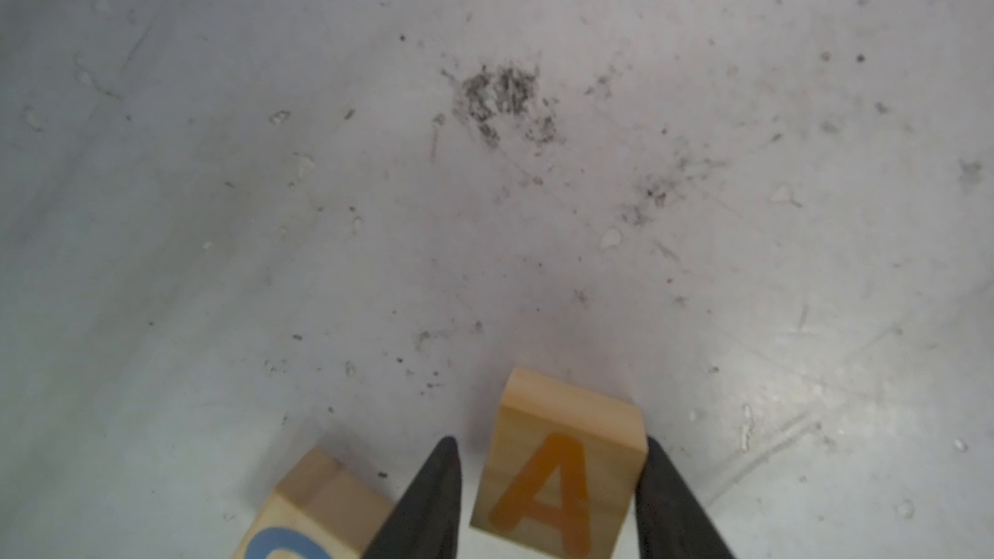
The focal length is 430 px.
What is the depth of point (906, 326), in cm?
8.5
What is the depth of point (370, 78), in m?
0.09
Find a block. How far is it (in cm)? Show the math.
Location: (569, 438)
Endpoints: (491, 447), (633, 494)
Size in the image = √((633 − 491)² + (494 − 447)²) = 150 px
Real size ≈ 2.9 cm
Distance from the camera = focal length × real size / size in the image = 430 × 2.9 / 150 = 8.3 cm
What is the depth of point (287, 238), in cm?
9.9
